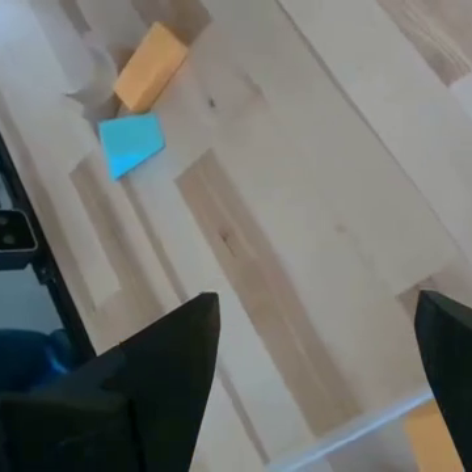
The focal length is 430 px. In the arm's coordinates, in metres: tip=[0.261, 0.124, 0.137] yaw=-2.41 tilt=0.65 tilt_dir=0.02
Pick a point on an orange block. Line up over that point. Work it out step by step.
Orange block: at (156, 60)
Spot straight below the gripper: (427, 283)
Gap right in the image ≈ -0.178 m
Gap up in the image ≈ 0.154 m
Image right, in the arm's axes = (cos(yaw), sin(yaw)) = (cos(-2.41), sin(-2.41)) = (-0.744, -0.668)
Image up, in the arm's axes = (-sin(yaw), cos(yaw)) = (0.668, -0.744)
Move = gap right × image right + gap up × image up = -0.178 × (-0.744, -0.668) + 0.154 × (0.668, -0.744) = (0.235, 0.004) m
New position = tip + move = (0.261, 0.124) + (0.235, 0.004) = (0.496, 0.128) m
Distance to move = √(0.235² + 0.004²) = 0.235 m
Already lined up (within 0.02 m)? 0.235 ≥ 0.02, so no
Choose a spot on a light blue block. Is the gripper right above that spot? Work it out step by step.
Light blue block: at (130, 133)
Spot straight below the gripper: (427, 283)
Gap right in the image ≈ -0.201 m
Gap up in the image ≈ 0.105 m
Image right, in the arm's axes = (cos(yaw), sin(yaw)) = (cos(-2.41), sin(-2.41)) = (-0.744, -0.668)
Image up, in the arm's axes = (-sin(yaw), cos(yaw)) = (0.668, -0.744)
Move = gap right × image right + gap up × image up = -0.201 × (-0.744, -0.668) + 0.105 × (0.668, -0.744) = (0.220, 0.056) m
New position = tip + move = (0.261, 0.124) + (0.220, 0.056) = (0.481, 0.180) m
Distance to move = √(0.220² + 0.056²) = 0.227 m
Lined up (within 0.02 m)? 0.227 ≥ 0.02, so no
